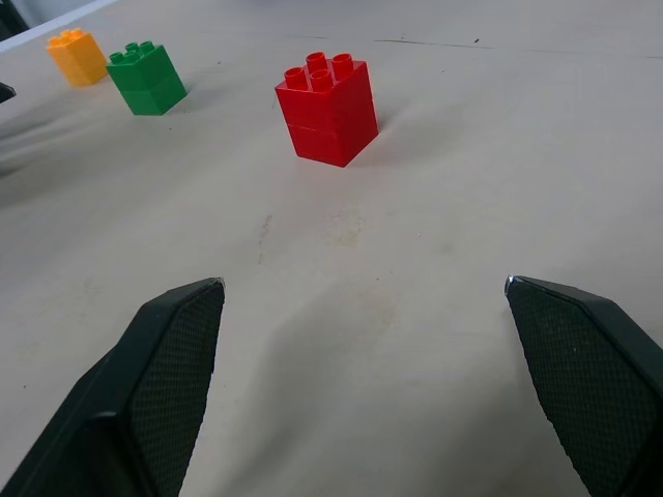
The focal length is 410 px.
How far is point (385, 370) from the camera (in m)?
0.112
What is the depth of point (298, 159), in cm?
20.0
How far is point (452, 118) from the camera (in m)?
0.189
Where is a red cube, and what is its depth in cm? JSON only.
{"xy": [325, 109], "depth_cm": 17.2}
